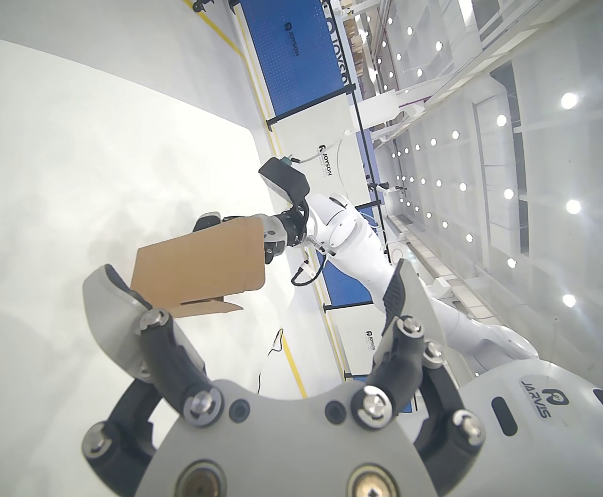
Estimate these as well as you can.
Of the spot at column 378, row 322 and the spot at column 368, row 93, the more distant from the viewpoint is the spot at column 368, row 93.
Looking at the spot at column 267, row 90 and the spot at column 60, row 171, the one further back is the spot at column 267, row 90.
Measured from the camera, the farther of the spot at column 435, row 228 and the spot at column 435, row 89 is the spot at column 435, row 228.
The camera is separated from the spot at column 147, row 105 by 0.34 meters.
Going straight from the spot at column 147, row 105 to the spot at column 435, row 228 covers 7.80 meters.
distance from the spot at column 368, row 93 to the spot at column 435, row 89 is roughly 1.80 meters
